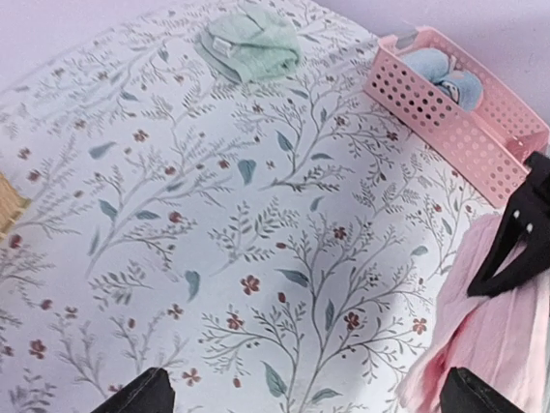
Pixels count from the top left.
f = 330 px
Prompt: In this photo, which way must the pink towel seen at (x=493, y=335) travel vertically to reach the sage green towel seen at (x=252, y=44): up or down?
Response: up

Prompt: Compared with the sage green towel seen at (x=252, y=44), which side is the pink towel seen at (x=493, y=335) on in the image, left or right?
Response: right

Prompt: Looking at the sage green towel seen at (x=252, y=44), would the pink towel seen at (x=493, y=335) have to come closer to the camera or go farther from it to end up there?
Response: farther

